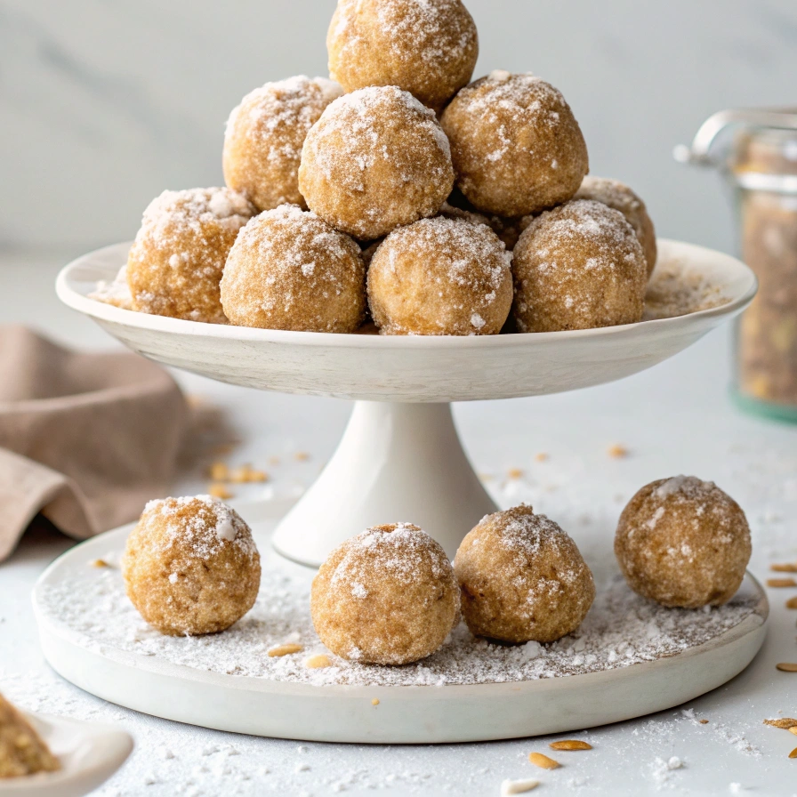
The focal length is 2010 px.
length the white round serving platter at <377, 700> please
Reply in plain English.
Around 169 millimeters, longest side.
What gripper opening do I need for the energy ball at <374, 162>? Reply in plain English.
Roughly 38 millimeters.
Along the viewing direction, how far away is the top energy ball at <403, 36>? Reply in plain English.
Somewhere near 518 millimeters.
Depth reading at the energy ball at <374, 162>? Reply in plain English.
Estimated at 495 millimeters.
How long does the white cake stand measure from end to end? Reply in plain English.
Around 172 millimeters long.
